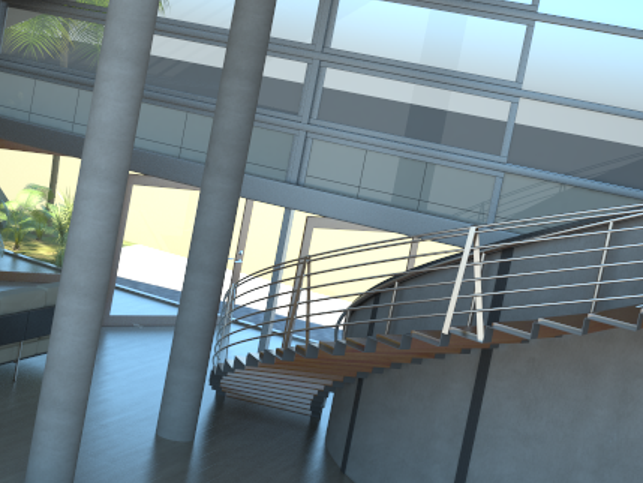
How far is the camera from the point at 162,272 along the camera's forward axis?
17387 millimetres

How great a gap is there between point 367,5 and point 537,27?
2.04 m

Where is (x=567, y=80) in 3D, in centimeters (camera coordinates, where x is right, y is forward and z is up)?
(282, 1531, 185)

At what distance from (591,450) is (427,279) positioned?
213 centimetres

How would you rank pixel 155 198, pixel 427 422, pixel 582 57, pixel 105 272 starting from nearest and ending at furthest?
pixel 105 272 → pixel 427 422 → pixel 582 57 → pixel 155 198

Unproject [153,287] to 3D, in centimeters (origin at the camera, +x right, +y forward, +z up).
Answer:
(-220, 1734, -60)

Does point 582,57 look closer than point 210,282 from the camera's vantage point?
No

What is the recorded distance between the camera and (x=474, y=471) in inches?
435

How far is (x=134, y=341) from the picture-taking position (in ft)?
53.7

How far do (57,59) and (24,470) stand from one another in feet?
26.5

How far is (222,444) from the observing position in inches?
503

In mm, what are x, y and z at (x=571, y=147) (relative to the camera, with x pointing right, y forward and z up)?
(2870, 15361, 1080)

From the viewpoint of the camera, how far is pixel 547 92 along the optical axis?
50.4 ft

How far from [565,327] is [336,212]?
22.4 ft

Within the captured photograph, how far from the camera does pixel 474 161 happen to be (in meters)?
15.6

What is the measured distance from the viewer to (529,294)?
35.3 feet

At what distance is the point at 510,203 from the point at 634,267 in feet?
17.7

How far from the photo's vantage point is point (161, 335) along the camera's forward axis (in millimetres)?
16991

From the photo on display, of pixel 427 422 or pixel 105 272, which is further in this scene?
pixel 427 422

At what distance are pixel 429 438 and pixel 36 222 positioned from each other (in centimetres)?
886

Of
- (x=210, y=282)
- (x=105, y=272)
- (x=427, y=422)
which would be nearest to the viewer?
(x=105, y=272)

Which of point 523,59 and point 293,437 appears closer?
point 293,437

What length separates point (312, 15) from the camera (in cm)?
1614
